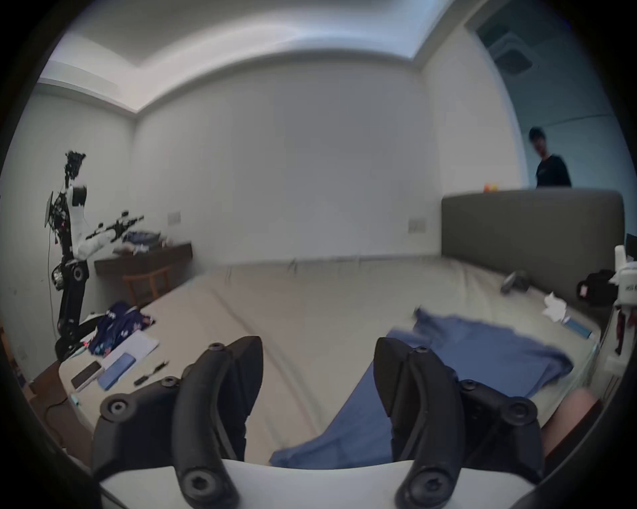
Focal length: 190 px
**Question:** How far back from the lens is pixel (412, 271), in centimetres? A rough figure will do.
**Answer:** about 109 cm

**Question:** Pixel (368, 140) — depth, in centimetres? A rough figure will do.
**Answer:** about 132 cm

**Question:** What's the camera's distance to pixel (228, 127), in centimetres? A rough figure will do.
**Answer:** about 128 cm

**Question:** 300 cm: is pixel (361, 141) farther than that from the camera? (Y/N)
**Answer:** N

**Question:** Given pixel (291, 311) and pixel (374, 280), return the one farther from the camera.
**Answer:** pixel (374, 280)

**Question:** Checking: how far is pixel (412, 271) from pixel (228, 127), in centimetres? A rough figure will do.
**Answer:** about 182 cm

